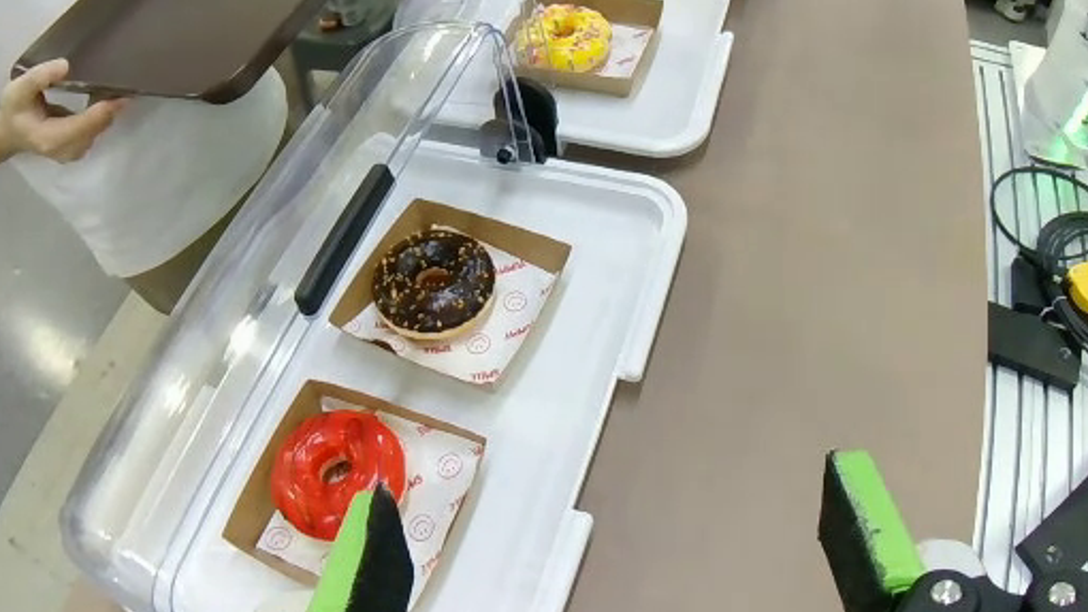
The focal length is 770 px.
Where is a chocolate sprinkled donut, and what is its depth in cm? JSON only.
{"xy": [438, 278], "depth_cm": 57.1}
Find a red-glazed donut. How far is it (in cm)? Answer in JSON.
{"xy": [338, 455], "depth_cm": 48.5}
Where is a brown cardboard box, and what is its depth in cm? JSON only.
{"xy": [621, 7], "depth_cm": 76.5}
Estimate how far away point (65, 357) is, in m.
1.69
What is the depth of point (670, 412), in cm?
52.0
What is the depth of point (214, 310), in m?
0.39
